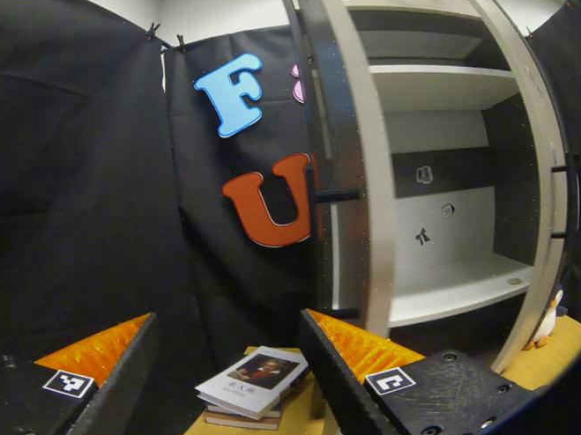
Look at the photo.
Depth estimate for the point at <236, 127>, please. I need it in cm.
Roughly 89.7 cm.
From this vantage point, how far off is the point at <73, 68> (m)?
Roughly 0.466 m.
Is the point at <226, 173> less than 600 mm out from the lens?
No.
